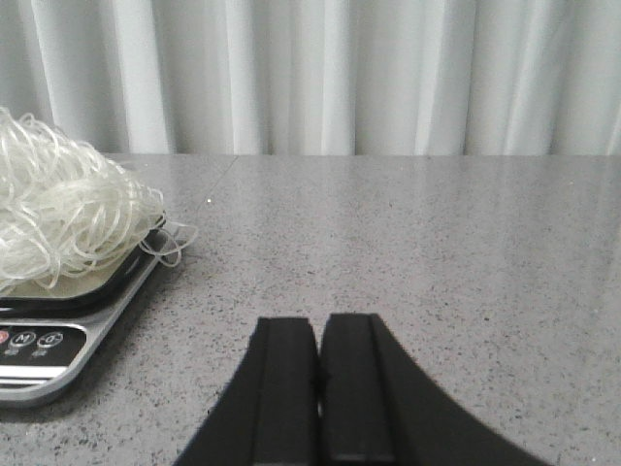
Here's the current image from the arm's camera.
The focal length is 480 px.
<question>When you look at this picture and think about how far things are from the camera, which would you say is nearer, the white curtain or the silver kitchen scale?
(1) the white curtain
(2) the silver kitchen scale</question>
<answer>2</answer>
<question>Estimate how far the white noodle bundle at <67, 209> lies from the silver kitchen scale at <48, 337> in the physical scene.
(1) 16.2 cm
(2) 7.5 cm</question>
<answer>2</answer>
